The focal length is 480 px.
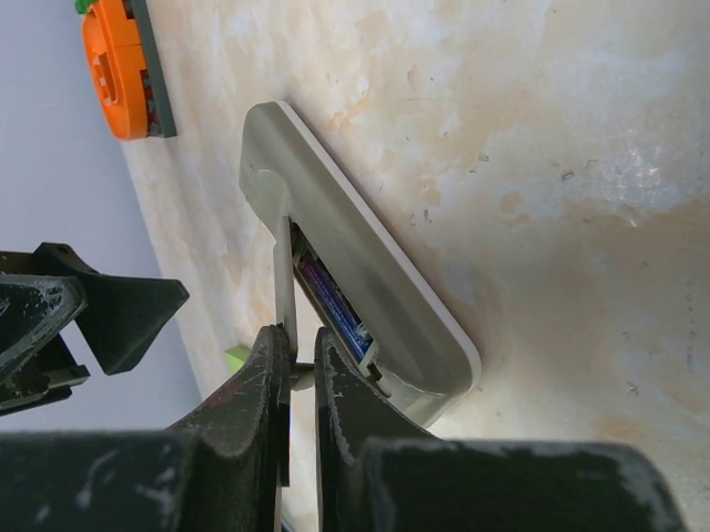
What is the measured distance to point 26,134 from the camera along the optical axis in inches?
22.40

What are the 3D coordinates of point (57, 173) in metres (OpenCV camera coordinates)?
(-0.385, -0.120, 0.588)

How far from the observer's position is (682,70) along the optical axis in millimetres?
81

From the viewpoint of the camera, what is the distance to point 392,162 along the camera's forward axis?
5.89 inches

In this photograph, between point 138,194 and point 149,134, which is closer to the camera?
point 149,134

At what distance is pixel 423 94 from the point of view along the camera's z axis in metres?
0.130

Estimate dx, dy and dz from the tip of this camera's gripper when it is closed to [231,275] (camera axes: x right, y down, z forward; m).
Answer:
(-0.072, -0.015, 0.187)

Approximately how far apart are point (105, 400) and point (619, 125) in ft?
2.294

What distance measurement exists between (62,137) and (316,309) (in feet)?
1.906

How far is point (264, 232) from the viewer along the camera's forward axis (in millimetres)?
257

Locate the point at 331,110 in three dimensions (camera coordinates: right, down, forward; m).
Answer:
(-0.009, -0.055, 0.169)

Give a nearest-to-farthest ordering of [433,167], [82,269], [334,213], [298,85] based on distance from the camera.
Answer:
[433,167]
[334,213]
[298,85]
[82,269]

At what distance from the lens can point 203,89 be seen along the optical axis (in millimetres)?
270

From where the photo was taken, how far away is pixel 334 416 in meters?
0.079

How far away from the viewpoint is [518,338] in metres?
0.128

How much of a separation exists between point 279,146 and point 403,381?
0.093 metres

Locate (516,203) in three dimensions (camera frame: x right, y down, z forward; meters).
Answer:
(0.038, -0.015, 0.116)

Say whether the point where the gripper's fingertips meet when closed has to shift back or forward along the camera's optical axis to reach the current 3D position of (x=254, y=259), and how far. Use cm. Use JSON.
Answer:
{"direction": "forward", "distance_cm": 13.4}

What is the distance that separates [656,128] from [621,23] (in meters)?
0.019

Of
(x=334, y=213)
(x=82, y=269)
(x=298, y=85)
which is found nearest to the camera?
(x=334, y=213)

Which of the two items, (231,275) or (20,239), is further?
(20,239)

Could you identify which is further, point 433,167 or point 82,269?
point 82,269

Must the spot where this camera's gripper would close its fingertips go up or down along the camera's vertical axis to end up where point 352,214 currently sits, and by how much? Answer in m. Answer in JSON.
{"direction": "up", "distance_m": 0.038}

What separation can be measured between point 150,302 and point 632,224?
242mm

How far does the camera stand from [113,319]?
27.2 centimetres

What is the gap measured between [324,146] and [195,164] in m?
0.181

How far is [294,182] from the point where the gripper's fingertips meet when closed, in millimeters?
55
